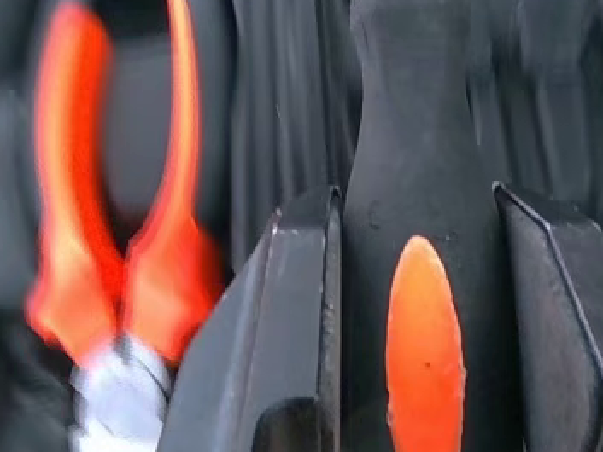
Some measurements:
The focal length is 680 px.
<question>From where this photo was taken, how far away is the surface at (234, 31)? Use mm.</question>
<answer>about 159 mm</answer>
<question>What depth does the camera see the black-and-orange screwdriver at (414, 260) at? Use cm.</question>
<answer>about 7.4 cm</answer>
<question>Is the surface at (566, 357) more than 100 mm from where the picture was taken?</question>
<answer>no</answer>
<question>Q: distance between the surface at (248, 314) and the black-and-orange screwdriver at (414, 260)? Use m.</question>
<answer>about 0.019 m</answer>
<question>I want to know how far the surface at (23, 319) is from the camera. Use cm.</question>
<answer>about 16.0 cm</answer>
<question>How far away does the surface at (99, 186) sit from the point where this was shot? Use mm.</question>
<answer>about 164 mm</answer>
